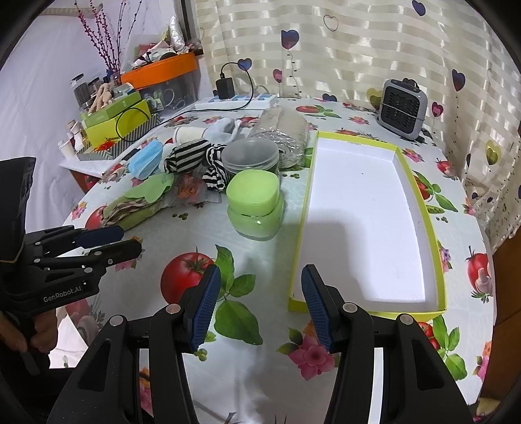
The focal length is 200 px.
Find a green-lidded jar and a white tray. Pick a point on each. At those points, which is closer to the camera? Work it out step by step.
Green-lidded jar: at (256, 209), depth ≈ 18.0 cm
White tray: at (368, 236), depth ≈ 20.5 cm
Compare the depths: 18.0 < 20.5
Answer: green-lidded jar
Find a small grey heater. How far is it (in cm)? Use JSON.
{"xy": [404, 103], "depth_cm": 31.0}
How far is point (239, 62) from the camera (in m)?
0.501
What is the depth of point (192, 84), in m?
0.627
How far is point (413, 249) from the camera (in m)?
0.183
